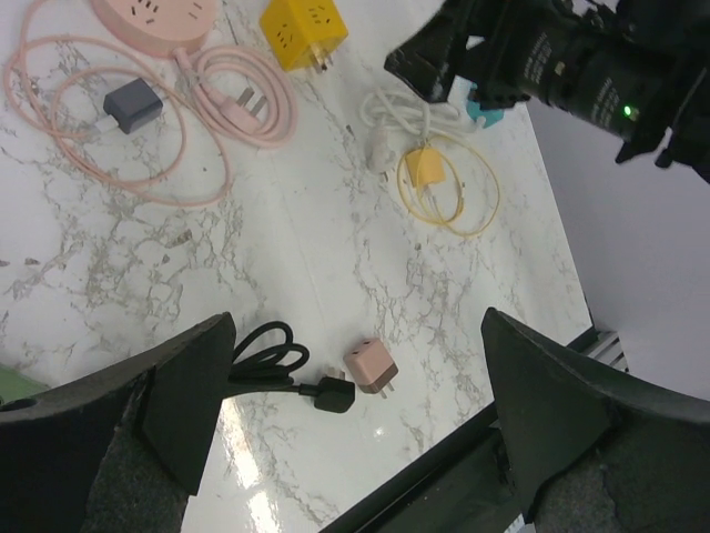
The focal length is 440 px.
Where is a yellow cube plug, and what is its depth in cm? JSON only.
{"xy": [304, 30], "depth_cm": 42.3}
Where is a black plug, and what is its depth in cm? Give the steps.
Location: (334, 393)
Edge pixels: (298, 392), (354, 392)
Apparent size = 354 − 298 = 56 px
Physical size ≈ 5.2 cm
Distance from the camera = focal length × physical size / apparent size = 440 × 5.2 / 56 = 40.9 cm
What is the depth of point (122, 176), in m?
0.359
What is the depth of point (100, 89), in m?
0.360
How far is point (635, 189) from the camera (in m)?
0.715
